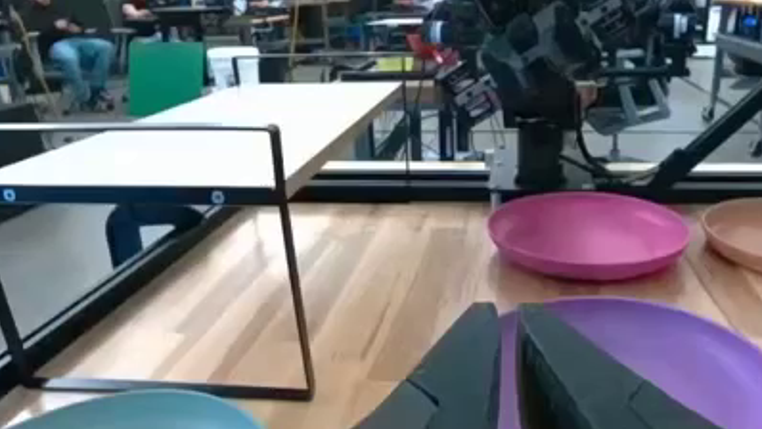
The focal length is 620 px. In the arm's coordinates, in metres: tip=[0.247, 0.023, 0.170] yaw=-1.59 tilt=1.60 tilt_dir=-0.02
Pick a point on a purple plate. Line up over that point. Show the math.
Purple plate: at (701, 362)
Where the gripper would land: below the image
Error right in the image ≈ 0.149 m
Error up in the image ≈ 0.269 m
Image right, in the arm's axes = (cos(yaw), sin(yaw)) = (cos(-1.59), sin(-1.59)) = (-0.019, -1.000)
Image up, in the arm's axes = (-sin(yaw), cos(yaw)) = (1.000, -0.019)
Move = error right * image right + error up * image up = 0.149 * (-0.019, -1.000) + 0.269 * (1.000, -0.019) = (0.266, -0.154) m
New position = tip + move = (0.247, 0.023) + (0.266, -0.154) = (0.513, -0.131) m
Distance to move = sqrt(0.266^2 + (-0.154)^2) = 0.307 m
Lined up before moving (within 0.02 m)? 0.307 >= 0.02, so no
